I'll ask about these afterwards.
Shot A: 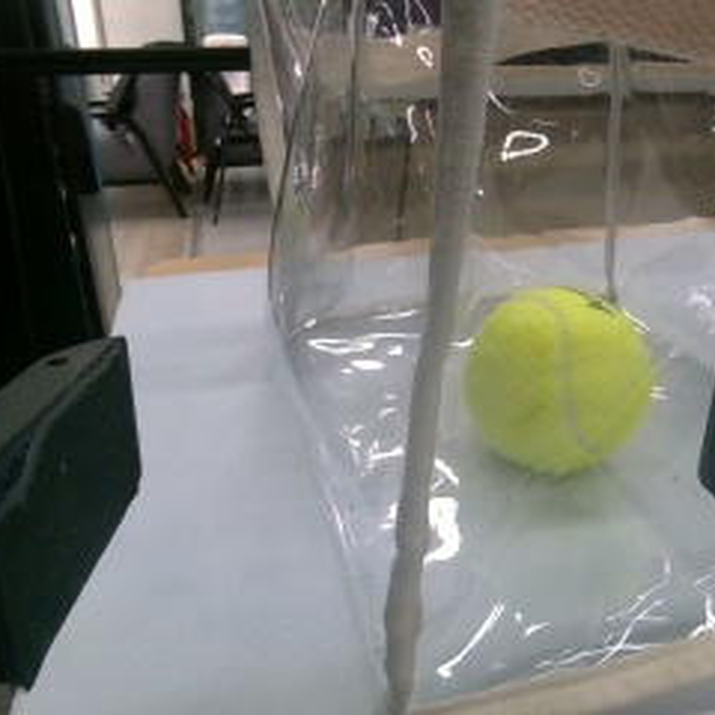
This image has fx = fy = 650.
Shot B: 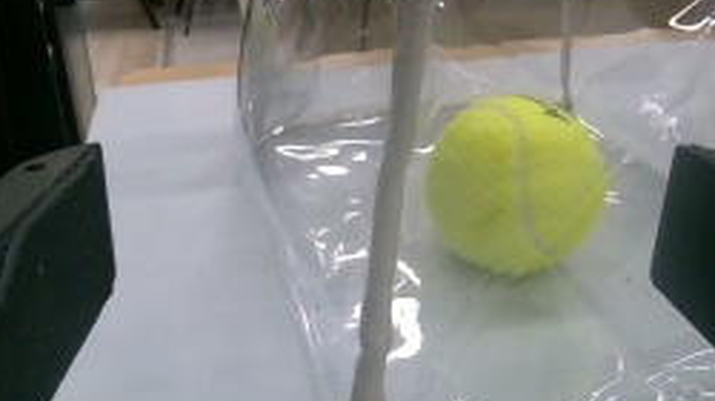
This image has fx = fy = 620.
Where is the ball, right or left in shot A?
right
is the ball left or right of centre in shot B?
right
